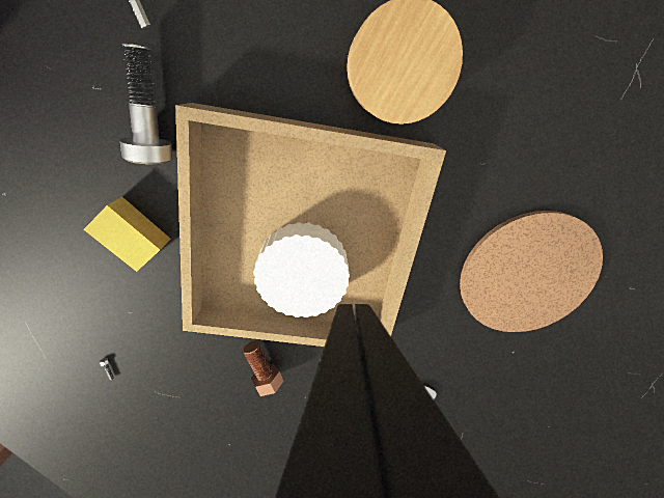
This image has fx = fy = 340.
Question: Given the bolt at pixel 143,113 and the block at pixel 127,233, return the one closer to the camera.
Answer: The bolt

Question: Determine whether the coaster at pixel 531,271 or the cylinder at pixel 405,60 is closer to the camera.
Answer: The cylinder

Question: Range to the surface at 201,150, in metres?
Answer: ~0.182 metres

Question: Where along the depth axis is the tray at pixel 281,192, counting from the camera, in metres?
Answer: ~0.193 metres

